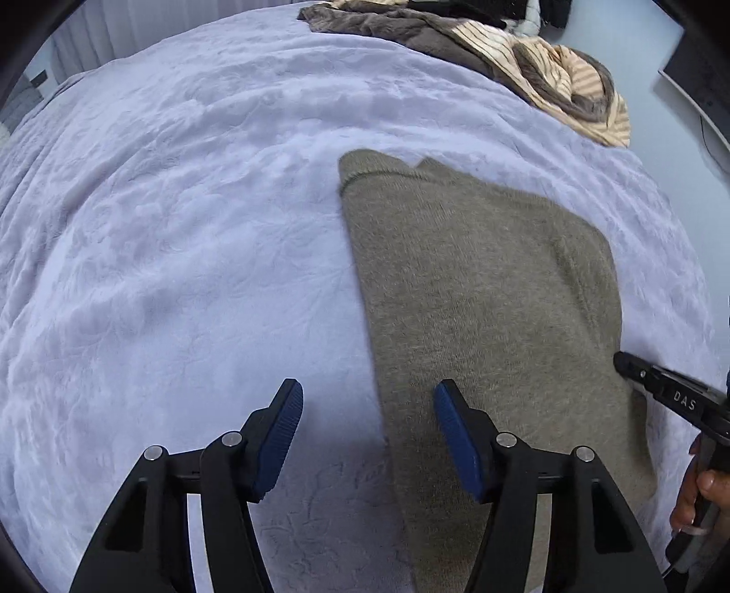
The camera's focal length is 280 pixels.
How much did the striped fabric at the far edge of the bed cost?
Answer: The photo can't tell its price.
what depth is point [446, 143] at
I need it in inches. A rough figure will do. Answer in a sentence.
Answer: Seen from the camera, point [446, 143] lies at a depth of 9in.
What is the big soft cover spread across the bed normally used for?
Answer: It is normally used to cover a bed and keep people warm.
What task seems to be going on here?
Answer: Grippers seem to be folding or arranging a piece of brownish-green cloth on a bed.
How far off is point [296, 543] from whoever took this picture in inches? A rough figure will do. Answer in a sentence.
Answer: Point [296, 543] lies at roughly 5in from the camera.
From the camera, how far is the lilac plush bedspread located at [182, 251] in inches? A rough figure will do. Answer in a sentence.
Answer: The lilac plush bedspread located at [182, 251] has a depth from the camera of 7in.
